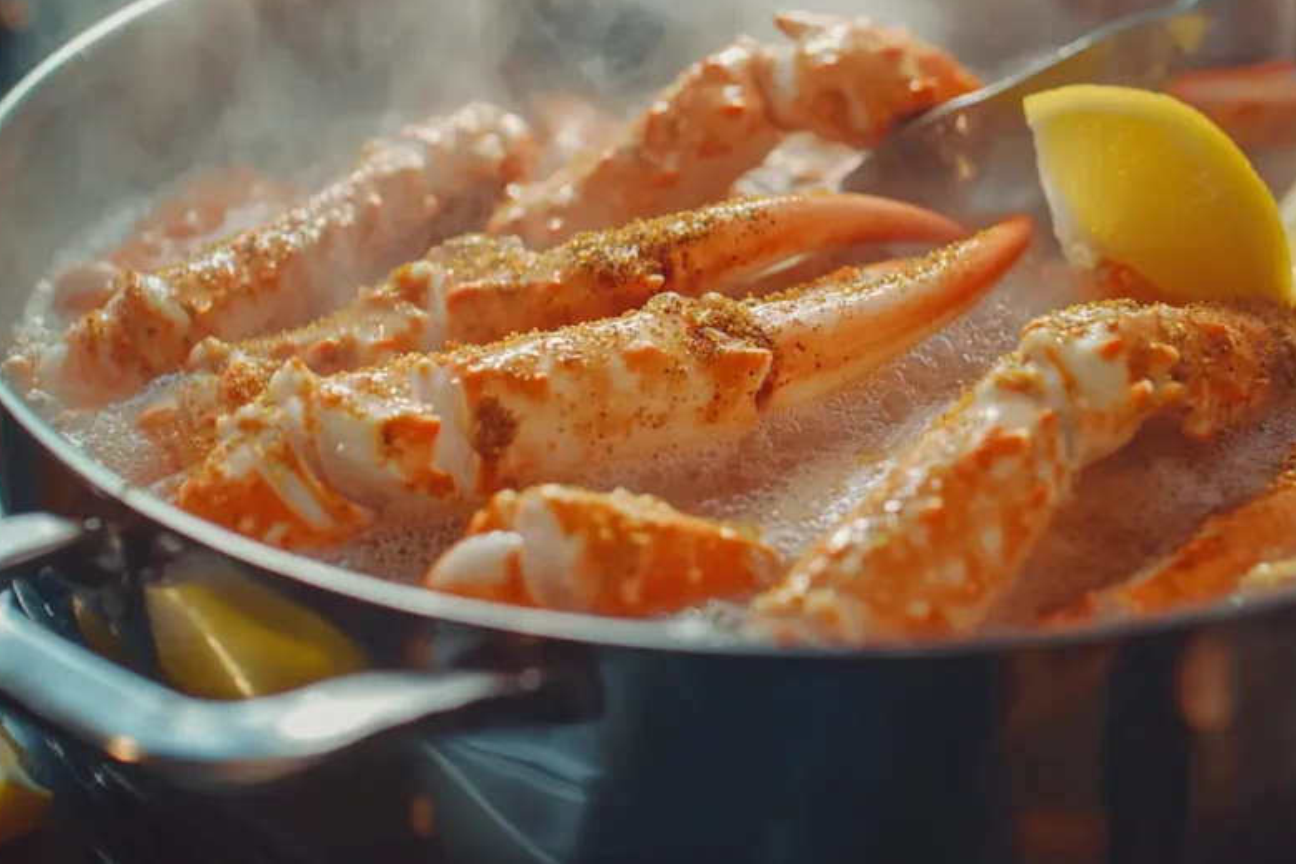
Operator: Depth to the crab leg seen at (565, 394), please.
Robot: It's roughly 0.531 metres from the lens.
Operator: Looking at this picture, how long is the lemon wedge seen at (1157, 195)?
Robot: That's around 0.072 metres.
Operator: what length is the crab leg seen at (565, 394)
Robot: Best guess, 0.181 metres.
Operator: Quick check: width of the crab leg seen at (565, 394)?
Robot: Somewhere near 0.029 metres.
Operator: Ignore everything else; how wide is the lemon wedge seen at (1157, 195)?
Robot: It's about 0.042 metres across.
Operator: Tell me the distance between the pot handle seen at (138, 703) and the crab leg seen at (565, 394).
Robot: Around 0.136 metres, point to point.
Operator: Which one is less deep in the scene, the lemon wedge seen at (1157, 195) or the pot handle seen at (138, 703)?
Robot: The pot handle is the nearer one.
